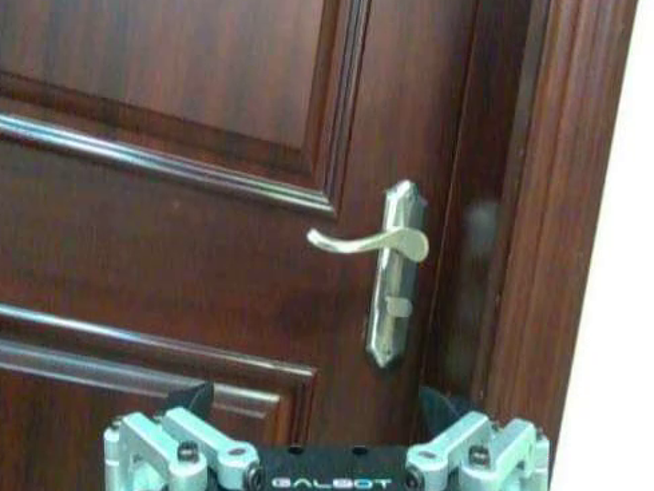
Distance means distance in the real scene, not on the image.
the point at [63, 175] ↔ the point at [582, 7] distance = 465 millimeters.
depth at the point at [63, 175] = 395 millimeters.
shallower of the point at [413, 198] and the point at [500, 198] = The point at [500, 198].
